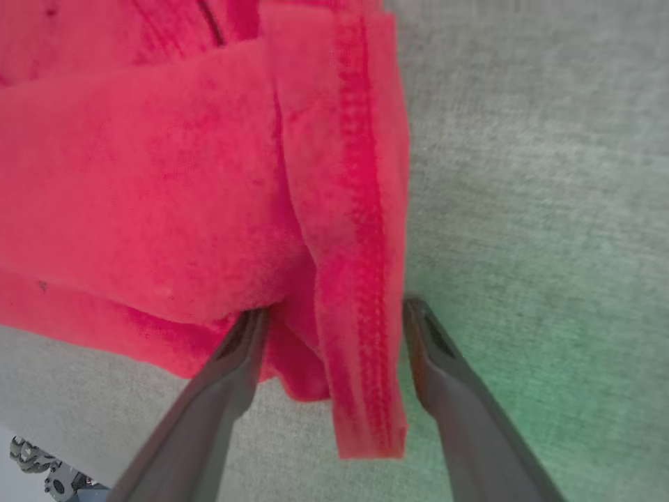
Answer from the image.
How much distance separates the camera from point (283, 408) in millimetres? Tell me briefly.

About 112 millimetres from the camera.

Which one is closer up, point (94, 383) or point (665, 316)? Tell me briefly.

Point (665, 316).

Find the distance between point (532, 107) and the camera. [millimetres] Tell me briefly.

Maybe 76 millimetres.

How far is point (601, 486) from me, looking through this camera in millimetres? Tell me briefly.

Approximately 87 millimetres.

